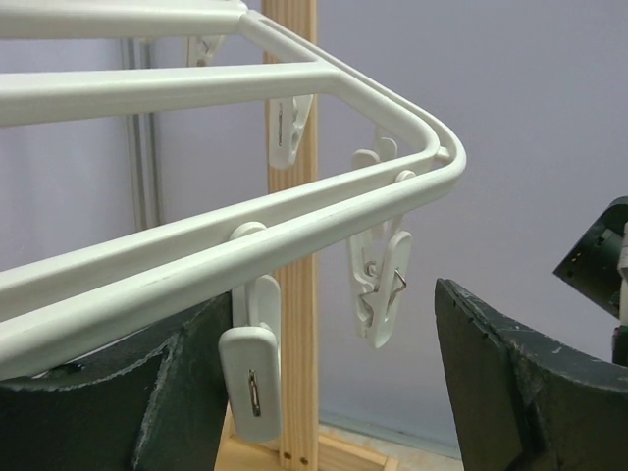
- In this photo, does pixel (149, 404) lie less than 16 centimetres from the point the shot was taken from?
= Yep
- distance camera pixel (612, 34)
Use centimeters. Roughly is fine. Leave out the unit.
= 43
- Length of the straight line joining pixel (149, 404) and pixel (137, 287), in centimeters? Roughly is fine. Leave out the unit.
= 2
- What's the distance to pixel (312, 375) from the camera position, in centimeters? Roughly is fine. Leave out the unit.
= 46
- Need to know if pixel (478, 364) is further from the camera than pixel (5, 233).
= Nope
